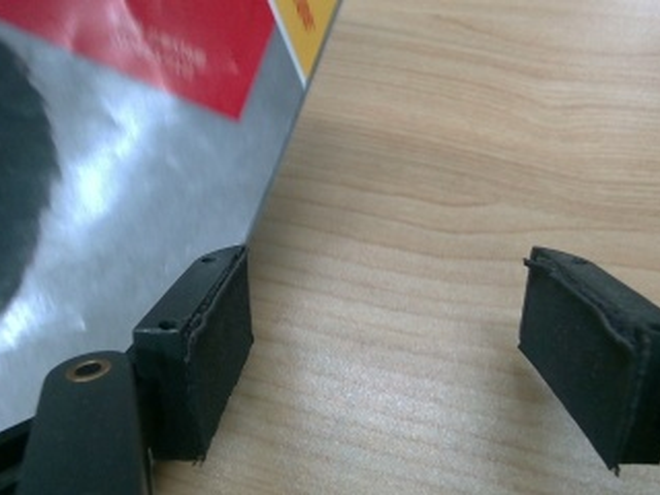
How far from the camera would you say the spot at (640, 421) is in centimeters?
approx. 6.5 centimeters
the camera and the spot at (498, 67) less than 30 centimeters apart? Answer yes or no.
yes
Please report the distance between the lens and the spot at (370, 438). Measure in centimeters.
approx. 10.4 centimeters
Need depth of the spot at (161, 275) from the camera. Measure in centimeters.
approx. 10.9 centimeters
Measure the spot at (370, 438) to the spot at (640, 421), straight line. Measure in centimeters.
approx. 5.7 centimeters
